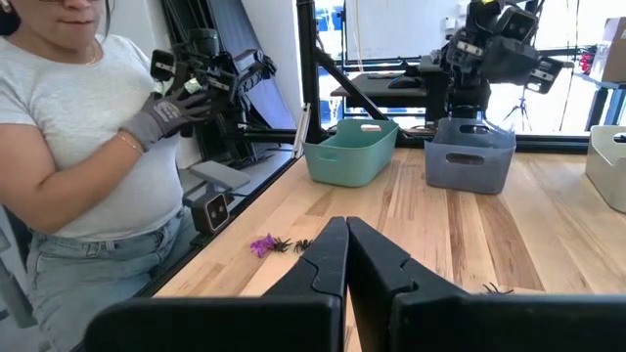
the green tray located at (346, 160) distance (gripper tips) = 44.0 cm
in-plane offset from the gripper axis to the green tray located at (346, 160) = right: 3.7 cm, down: 11.1 cm
